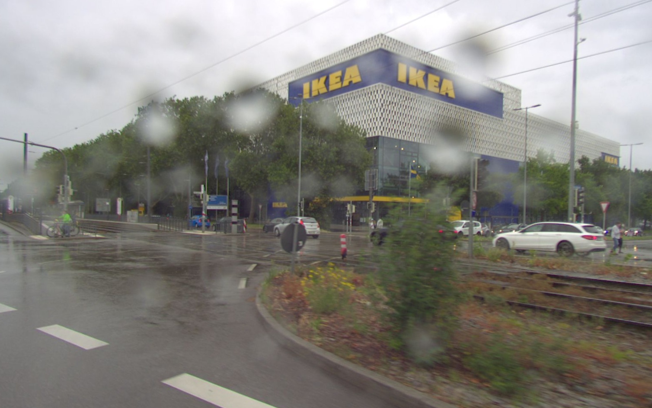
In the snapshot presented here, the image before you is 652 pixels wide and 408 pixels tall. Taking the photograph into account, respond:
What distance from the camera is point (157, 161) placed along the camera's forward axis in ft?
211

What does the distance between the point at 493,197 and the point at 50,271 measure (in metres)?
57.8

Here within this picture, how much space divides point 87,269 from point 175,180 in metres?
67.8

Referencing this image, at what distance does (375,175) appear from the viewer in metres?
40.6

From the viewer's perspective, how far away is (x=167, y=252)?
16899 mm

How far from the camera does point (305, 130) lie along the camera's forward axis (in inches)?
2165

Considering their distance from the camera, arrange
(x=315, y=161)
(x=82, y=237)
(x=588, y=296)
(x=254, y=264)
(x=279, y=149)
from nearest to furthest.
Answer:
(x=588, y=296) → (x=254, y=264) → (x=82, y=237) → (x=315, y=161) → (x=279, y=149)

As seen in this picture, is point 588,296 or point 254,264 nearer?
point 588,296

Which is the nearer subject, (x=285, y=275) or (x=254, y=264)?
(x=285, y=275)

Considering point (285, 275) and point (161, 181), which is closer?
point (285, 275)

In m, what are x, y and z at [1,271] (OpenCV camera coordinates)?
(-8.81, 1.76, 11.70)

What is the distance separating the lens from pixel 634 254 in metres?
11.9

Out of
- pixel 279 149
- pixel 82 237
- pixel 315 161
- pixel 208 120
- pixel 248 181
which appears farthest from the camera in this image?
pixel 208 120

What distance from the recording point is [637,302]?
7848 millimetres

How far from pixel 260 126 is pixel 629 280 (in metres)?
59.3

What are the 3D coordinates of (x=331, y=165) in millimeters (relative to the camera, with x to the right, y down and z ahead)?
(698, -4715, 54449)

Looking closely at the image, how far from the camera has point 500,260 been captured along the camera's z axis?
14243 millimetres

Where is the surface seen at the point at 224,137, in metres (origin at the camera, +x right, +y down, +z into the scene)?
(-15.17, -9.67, 64.75)

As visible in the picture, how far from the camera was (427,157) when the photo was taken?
419 centimetres

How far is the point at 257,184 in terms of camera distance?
6104 cm

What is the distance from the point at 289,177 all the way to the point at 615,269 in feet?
142

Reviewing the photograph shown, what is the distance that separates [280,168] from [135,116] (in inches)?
1126

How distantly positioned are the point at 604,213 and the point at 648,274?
18.6 meters
